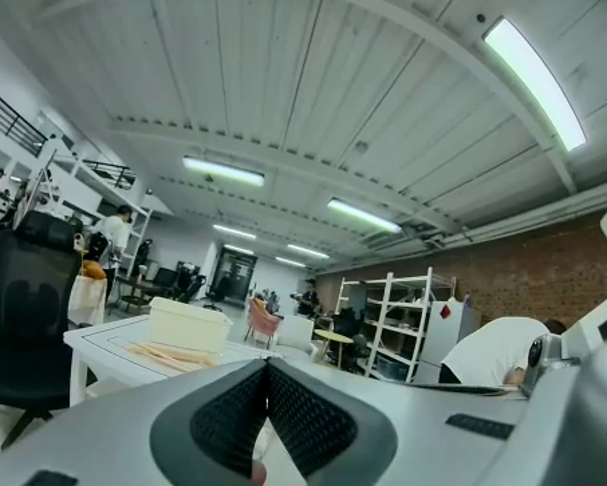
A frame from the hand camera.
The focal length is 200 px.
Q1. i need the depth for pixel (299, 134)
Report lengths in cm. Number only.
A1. 227.9

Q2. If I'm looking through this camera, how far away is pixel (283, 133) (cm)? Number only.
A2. 228.5

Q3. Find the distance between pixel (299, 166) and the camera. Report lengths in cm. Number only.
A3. 258.6

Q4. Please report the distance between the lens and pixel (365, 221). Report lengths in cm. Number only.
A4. 408.8

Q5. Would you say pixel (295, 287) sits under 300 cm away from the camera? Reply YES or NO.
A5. NO

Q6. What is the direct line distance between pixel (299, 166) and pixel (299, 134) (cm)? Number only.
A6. 42.2

